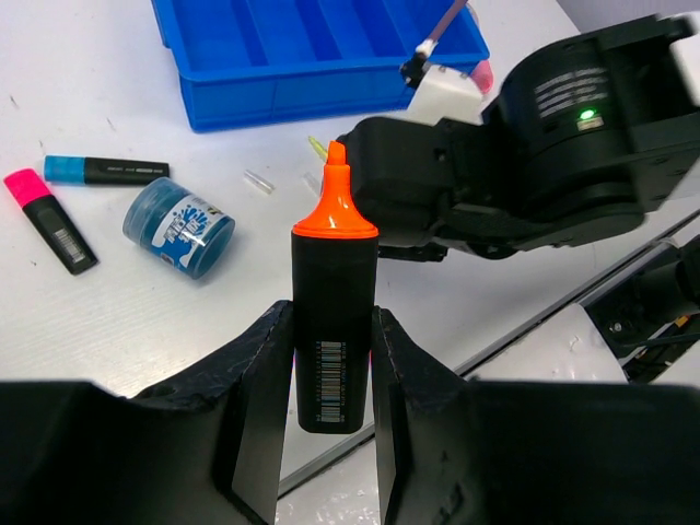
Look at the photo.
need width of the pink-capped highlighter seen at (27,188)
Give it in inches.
1.0 inches

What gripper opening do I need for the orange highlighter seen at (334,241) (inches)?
1.0 inches

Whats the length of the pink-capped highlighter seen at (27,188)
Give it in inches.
4.2 inches

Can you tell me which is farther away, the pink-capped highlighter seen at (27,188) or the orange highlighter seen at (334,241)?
The pink-capped highlighter

